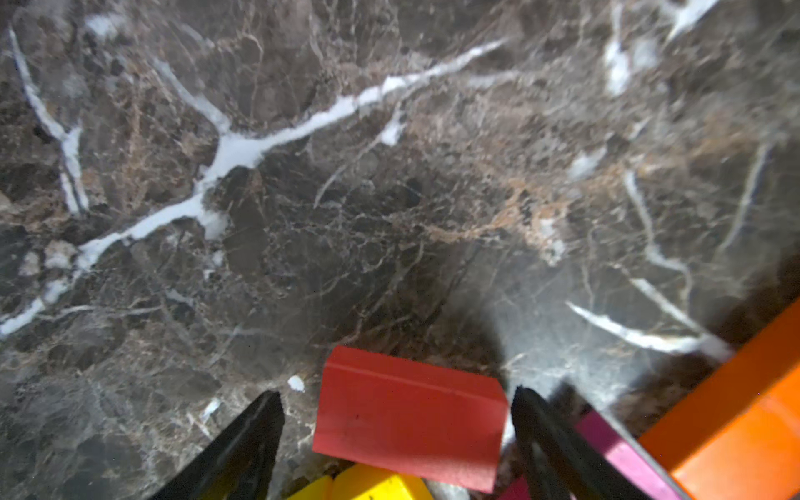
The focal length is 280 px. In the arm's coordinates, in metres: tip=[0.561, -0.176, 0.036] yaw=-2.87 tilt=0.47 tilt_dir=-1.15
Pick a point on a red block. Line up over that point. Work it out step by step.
Red block: pixel (409, 417)
Spot straight below the gripper: (393, 401)
Gap right in the picture ≈ 0.006 m
Gap up in the picture ≈ -0.003 m
Picture right, in the arm's axes = (cos(yaw), sin(yaw)) = (cos(-2.87), sin(-2.87)) = (-0.963, -0.268)
Picture up, in the arm's axes = (-sin(yaw), cos(yaw)) = (0.268, -0.963)
Move = gap right × picture right + gap up × picture up = 0.006 × (-0.963, -0.268) + (-0.003) × (0.268, -0.963) = (-0.007, 0.001) m
New position = tip + move = (0.561, -0.176) + (-0.007, 0.001) = (0.554, -0.175) m
Length of the move = √((-0.007)² + 0.001²) = 0.007 m
Lined up already (within 0.02 m)? 0.007 < 0.02, so yes
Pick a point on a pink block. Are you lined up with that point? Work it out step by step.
Pink block: pixel (614, 449)
Spot straight below the gripper: (393, 401)
Gap right in the picture ≈ 0.068 m
Gap up in the picture ≈ -0.010 m
Picture right, in the arm's axes = (cos(yaw), sin(yaw)) = (cos(-2.87), sin(-2.87)) = (-0.963, -0.268)
Picture up, in the arm's axes = (-sin(yaw), cos(yaw)) = (0.268, -0.963)
Move = gap right × picture right + gap up × picture up = 0.068 × (-0.963, -0.268) + (-0.010) × (0.268, -0.963) = (-0.068, -0.009) m
New position = tip + move = (0.561, -0.176) + (-0.068, -0.009) = (0.493, -0.185) m
Length of the move = √((-0.068)² + (-0.009)²) = 0.069 m
Lined up (within 0.02 m)? 0.069 ≥ 0.02, so no
